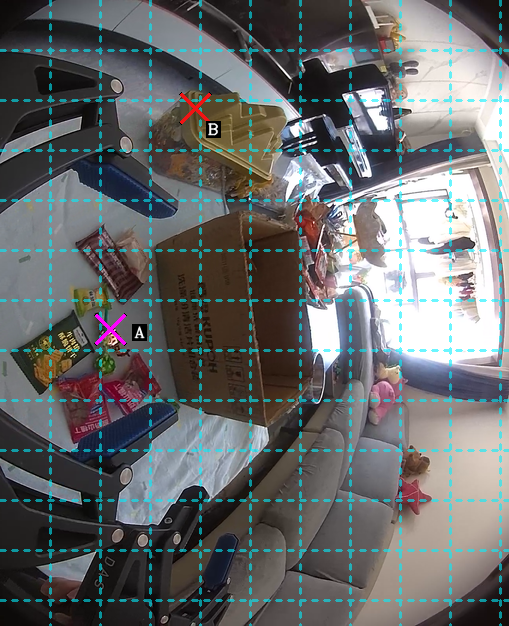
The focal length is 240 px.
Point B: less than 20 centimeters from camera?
Nope
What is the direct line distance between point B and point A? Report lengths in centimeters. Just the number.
31.6
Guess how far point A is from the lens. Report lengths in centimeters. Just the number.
24.2
